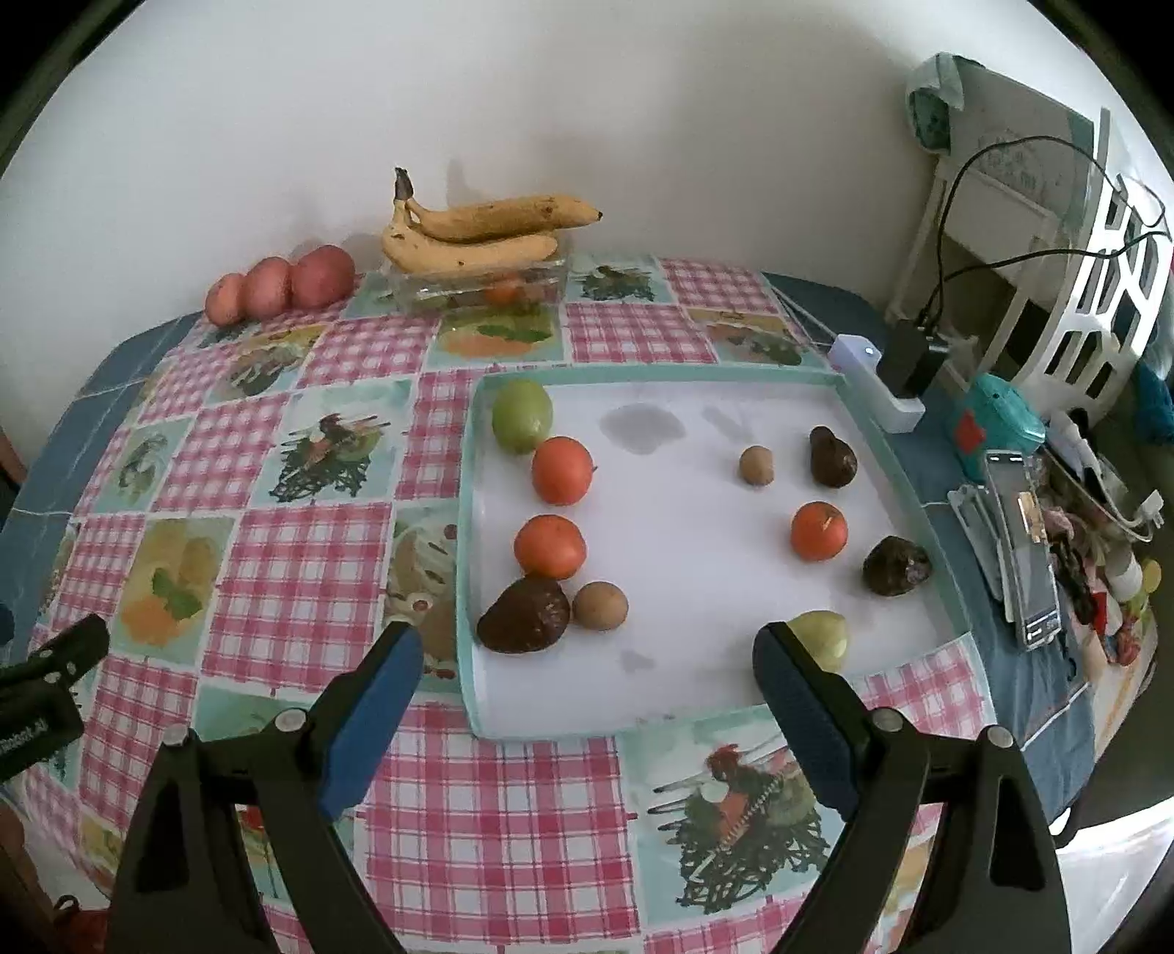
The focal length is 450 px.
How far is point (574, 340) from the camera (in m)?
0.369
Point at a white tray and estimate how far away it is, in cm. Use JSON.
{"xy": [697, 612], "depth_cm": 23.3}
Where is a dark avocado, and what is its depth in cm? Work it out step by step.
Location: (524, 614)
Edges: (498, 652), (559, 584)
Size in the image = sqrt((559 - 498)**2 + (652 - 584)**2) = 91 px
Physical size ~ 4.4 cm
Depth = focal length * physical size / size in the image = 450 * 4.4 / 91 = 21.8 cm
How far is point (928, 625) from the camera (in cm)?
22.7
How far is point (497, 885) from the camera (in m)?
0.145
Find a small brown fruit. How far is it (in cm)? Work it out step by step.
Location: (600, 605)
Edges: (572, 606), (628, 606)
Size in the image = 628 - 572 = 56 px
Physical size ~ 2.7 cm
Depth = focal length * physical size / size in the image = 450 * 2.7 / 56 = 21.7 cm
